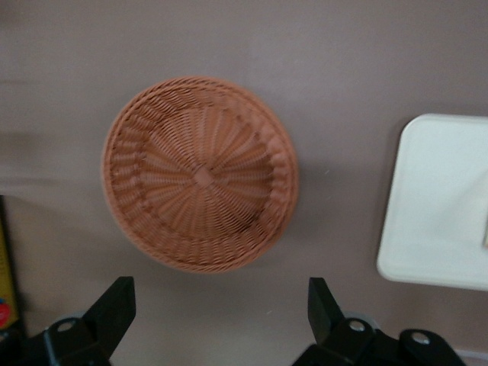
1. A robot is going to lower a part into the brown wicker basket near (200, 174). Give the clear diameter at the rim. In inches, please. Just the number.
10.7
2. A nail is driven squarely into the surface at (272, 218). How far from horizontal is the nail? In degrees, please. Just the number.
30
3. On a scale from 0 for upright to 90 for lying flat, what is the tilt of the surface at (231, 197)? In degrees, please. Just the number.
89
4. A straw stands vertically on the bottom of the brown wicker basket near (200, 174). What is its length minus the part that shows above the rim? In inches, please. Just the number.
1.8
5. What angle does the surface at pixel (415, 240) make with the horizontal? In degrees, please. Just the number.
0
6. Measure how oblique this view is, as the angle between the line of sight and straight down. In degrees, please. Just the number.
15
